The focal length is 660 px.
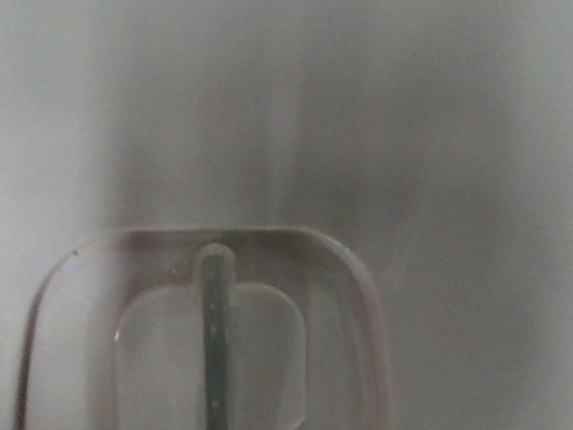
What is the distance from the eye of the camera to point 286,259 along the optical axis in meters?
0.19

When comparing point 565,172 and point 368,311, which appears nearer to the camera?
point 368,311

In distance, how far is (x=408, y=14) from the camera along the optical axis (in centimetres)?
20.4

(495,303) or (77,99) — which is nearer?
(77,99)

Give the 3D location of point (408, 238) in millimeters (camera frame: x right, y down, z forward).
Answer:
(36, 7, 199)

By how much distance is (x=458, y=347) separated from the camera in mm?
199

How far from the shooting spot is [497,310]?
0.669 ft

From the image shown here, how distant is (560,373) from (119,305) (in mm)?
138

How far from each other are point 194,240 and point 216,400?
0.148 feet

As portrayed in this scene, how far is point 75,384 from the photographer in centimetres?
16.8

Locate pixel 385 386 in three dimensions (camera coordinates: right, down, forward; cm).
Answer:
(2.9, 5.1, 19.1)

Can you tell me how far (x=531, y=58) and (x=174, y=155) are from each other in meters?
0.12

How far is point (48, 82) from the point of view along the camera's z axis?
0.18 m

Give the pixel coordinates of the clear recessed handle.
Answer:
(213,371)

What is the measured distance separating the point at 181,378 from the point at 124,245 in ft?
0.13

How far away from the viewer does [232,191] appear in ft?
0.61

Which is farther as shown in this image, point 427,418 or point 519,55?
point 519,55

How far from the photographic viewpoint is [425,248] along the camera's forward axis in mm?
200
